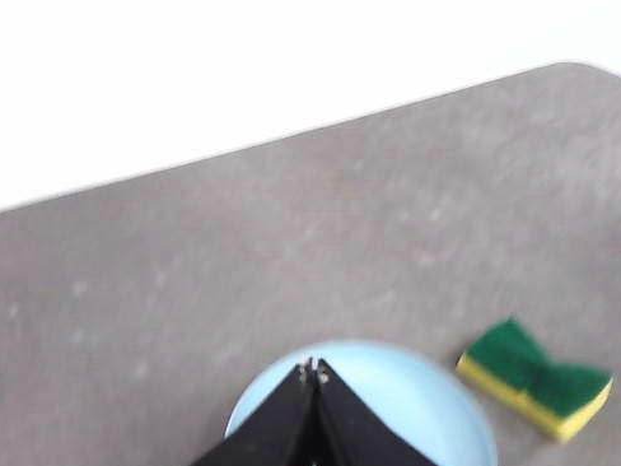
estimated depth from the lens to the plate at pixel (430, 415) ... 47 centimetres.
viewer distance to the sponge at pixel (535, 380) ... 47 centimetres.
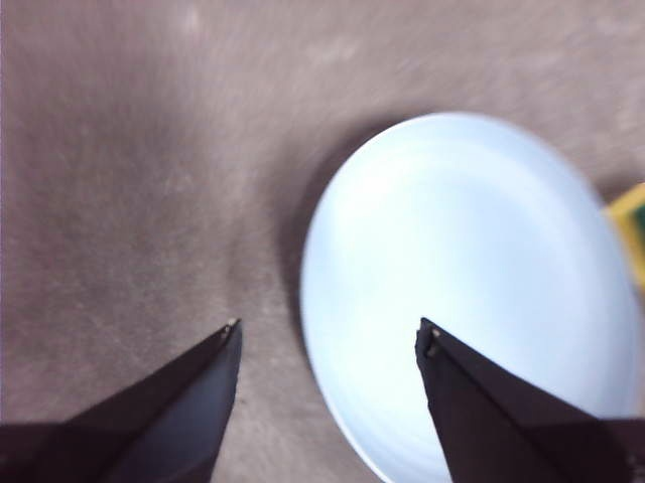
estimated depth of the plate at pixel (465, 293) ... 25 centimetres.
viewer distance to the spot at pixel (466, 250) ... 26 centimetres.
